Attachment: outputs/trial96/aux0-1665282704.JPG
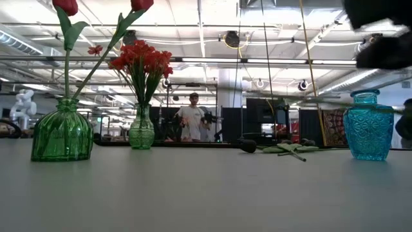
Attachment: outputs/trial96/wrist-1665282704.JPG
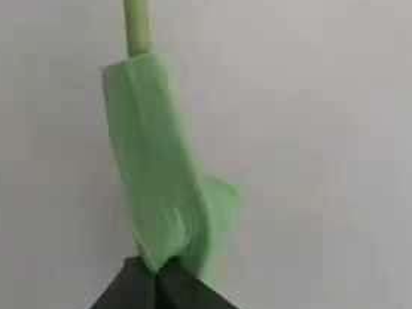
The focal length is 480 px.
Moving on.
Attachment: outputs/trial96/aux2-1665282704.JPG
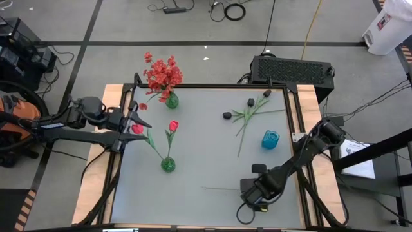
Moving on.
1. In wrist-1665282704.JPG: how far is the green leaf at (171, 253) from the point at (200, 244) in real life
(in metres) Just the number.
0.007
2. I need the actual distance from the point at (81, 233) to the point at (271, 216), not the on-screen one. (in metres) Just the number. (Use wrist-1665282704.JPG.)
0.063
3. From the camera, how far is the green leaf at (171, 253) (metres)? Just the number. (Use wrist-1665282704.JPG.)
0.103
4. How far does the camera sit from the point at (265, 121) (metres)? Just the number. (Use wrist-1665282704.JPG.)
0.157
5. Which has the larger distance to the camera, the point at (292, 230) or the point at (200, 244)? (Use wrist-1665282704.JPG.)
point at (292, 230)
